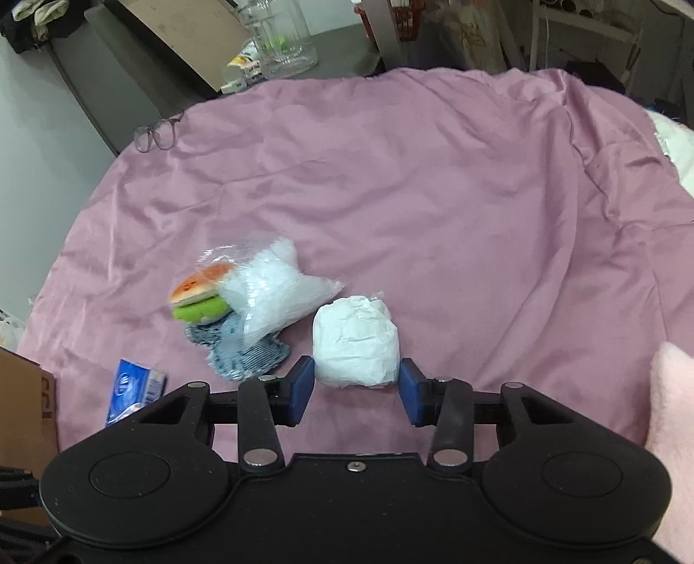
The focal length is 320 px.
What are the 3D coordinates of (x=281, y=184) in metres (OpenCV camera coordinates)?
(-0.070, -0.096, 0.290)

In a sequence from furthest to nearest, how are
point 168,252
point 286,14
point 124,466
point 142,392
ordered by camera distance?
1. point 286,14
2. point 168,252
3. point 142,392
4. point 124,466

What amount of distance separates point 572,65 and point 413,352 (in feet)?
3.072

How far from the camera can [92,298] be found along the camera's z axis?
287 millimetres

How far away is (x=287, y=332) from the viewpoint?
0.200 metres

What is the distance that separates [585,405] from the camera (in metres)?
0.148

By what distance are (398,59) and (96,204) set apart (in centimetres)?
61.3

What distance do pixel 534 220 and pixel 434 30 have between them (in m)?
0.663

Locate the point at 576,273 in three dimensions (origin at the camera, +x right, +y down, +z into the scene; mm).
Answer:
(152, -8, 186)

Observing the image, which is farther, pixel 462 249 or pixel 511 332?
pixel 462 249

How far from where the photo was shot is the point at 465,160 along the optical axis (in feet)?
0.822

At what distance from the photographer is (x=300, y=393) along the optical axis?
0.352 feet

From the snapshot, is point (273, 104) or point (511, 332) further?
point (273, 104)

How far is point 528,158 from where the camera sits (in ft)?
0.799

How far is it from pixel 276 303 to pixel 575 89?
391mm

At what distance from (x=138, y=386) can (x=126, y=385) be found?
1.7 centimetres

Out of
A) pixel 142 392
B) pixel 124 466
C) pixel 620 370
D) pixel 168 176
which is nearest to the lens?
pixel 124 466

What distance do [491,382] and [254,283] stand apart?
0.137 meters

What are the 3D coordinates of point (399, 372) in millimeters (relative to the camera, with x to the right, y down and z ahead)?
(18, 36, 129)

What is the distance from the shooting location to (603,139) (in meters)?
0.229

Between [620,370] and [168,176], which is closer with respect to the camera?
[620,370]

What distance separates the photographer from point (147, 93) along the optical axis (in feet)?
1.613

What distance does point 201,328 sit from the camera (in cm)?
20.5
